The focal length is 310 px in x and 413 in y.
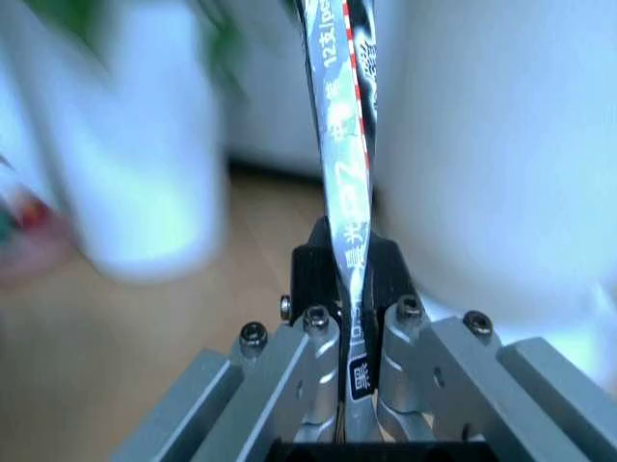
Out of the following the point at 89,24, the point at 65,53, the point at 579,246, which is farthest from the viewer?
the point at 65,53

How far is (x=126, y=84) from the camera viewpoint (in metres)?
0.55

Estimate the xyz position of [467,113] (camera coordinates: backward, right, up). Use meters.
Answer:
(-0.370, 0.194, 0.109)

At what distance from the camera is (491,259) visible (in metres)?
0.39

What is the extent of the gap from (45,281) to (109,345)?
0.27 meters

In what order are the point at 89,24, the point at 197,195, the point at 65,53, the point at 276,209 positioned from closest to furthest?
the point at 89,24 < the point at 65,53 < the point at 197,195 < the point at 276,209

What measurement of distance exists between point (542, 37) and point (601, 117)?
82mm

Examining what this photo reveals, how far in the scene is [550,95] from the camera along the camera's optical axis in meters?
0.31

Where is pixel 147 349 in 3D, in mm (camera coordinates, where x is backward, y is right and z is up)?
(-570, -294, -161)

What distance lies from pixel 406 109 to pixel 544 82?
0.607 feet

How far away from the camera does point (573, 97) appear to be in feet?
0.99

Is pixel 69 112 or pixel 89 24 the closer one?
pixel 89 24

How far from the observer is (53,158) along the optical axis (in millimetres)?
627

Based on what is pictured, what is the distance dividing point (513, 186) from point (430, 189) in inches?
4.10

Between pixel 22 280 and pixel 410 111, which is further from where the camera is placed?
pixel 22 280

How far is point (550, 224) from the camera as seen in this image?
0.34 m

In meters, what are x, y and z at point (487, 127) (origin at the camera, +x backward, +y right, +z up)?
(-0.355, 0.210, 0.092)

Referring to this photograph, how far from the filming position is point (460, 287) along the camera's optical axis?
1.407ft

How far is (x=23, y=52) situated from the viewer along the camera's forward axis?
21.32 inches

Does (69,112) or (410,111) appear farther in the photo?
(69,112)

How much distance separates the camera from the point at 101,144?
1.908ft

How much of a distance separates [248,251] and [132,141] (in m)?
0.33

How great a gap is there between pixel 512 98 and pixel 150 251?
67.1 centimetres
